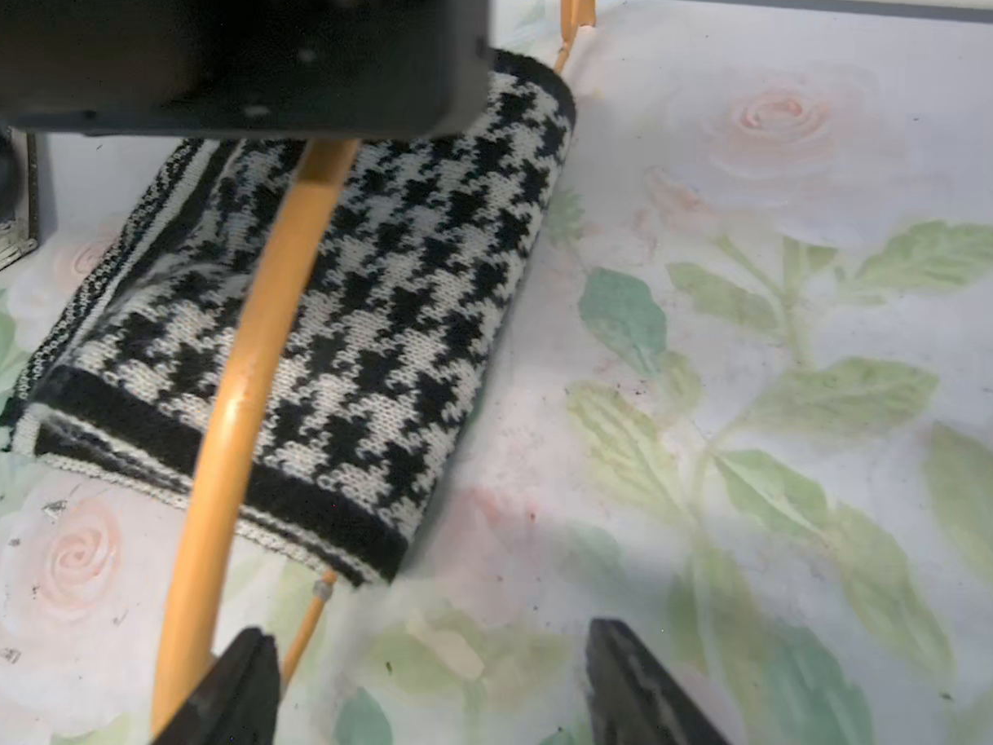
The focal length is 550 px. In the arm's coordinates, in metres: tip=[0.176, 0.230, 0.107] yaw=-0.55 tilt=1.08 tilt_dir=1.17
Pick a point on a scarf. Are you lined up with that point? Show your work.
Scarf: pixel (390, 298)
Spot straight below the gripper: (504, 688)
Offset right in the image ≈ -0.026 m
Offset up in the image ≈ 0.114 m
Image right, in the arm's axes = (cos(yaw), sin(yaw)) = (cos(-0.55), sin(-0.55)) = (0.853, -0.523)
Image up, in the arm's axes = (-sin(yaw), cos(yaw)) = (0.523, 0.853)
Move = offset right × image right + offset up × image up = -0.026 × (0.853, -0.523) + 0.114 × (0.523, 0.853) = (0.037, 0.111) m
New position = tip + move = (0.176, 0.230) + (0.037, 0.111) = (0.213, 0.341) m
Distance to move = √(0.037² + 0.111²) = 0.117 m
Lined up (within 0.02 m)? 0.117 ≥ 0.02, so no
